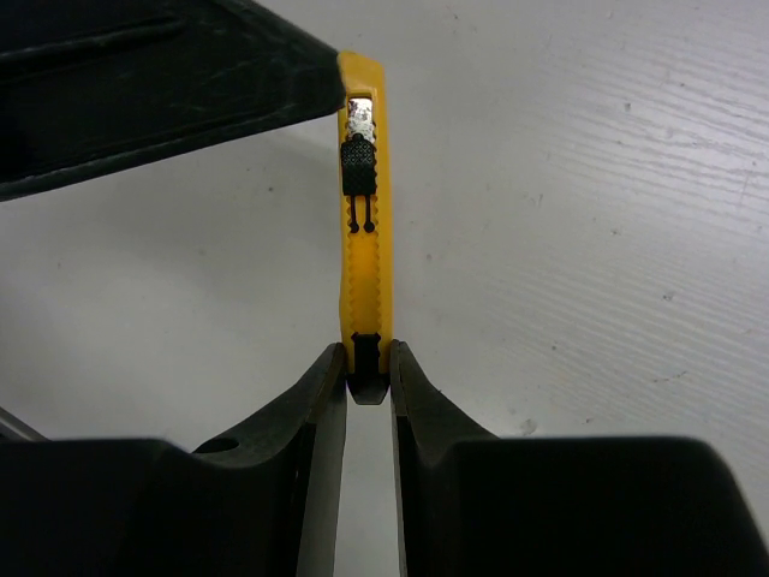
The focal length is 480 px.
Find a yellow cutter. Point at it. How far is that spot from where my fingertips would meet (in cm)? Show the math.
Where the fingertips would meet: pixel (370, 353), depth ~ 14.9 cm
Yellow cutter: pixel (364, 150), depth ~ 13.4 cm
Ahead = object depth - fingertip depth = 13.4 - 14.9 = -1.5 cm
Right of the fingertips ~ -0.1 cm
Down from the fingertips ~ -5.9 cm
Straight-line distance = sqrt(ahead**2 + right**2 + down**2) = sqrt((-1.5)**2 + (-0.1)**2 + (-5.9)**2) = 6.1 cm
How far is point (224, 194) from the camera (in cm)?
26.1
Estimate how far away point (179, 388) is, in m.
0.281
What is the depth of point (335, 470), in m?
0.104
